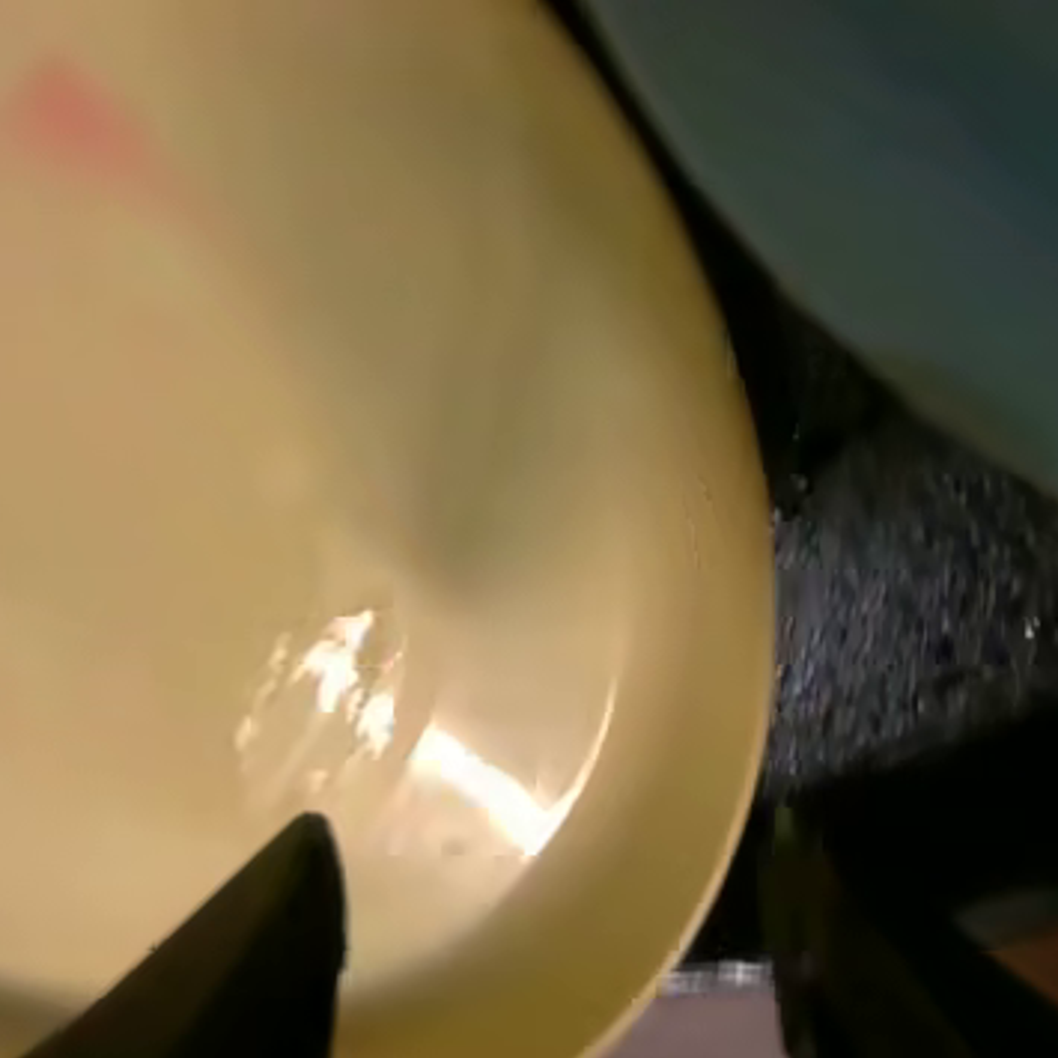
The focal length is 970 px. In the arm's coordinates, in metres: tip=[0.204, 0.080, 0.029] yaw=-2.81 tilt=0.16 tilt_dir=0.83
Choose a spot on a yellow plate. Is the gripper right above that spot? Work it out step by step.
Yellow plate: pixel (123, 445)
Going straight down, the gripper lands at: (559, 709)
Offset right in the image ≈ -0.053 m
Offset up in the image ≈ 0.030 m
Image right, in the arm's axes = (cos(yaw), sin(yaw)) = (cos(-2.81), sin(-2.81)) = (-0.946, -0.326)
Image up, in the arm's axes = (-sin(yaw), cos(yaw)) = (0.326, -0.946)
Move = offset right × image right + offset up × image up = -0.053 × (-0.946, -0.326) + 0.030 × (0.326, -0.946) = (0.060, -0.011) m
Goal = tip + move = (0.204, 0.080) + (0.060, -0.011) = (0.264, 0.069) m
Distance to move = √(0.060² + (-0.011)²) = 0.061 m
Lined up (within 0.02 m)? 0.061 ≥ 0.02, so no
